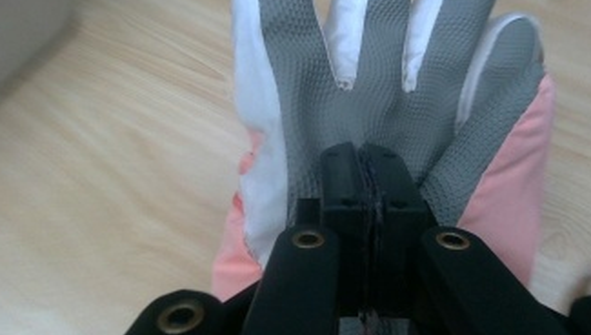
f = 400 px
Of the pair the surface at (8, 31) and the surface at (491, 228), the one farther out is the surface at (8, 31).
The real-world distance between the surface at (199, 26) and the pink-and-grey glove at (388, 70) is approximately 18.5 cm.
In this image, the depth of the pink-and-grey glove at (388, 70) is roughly 12.2 cm.
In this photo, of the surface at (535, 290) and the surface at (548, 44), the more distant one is the surface at (548, 44).
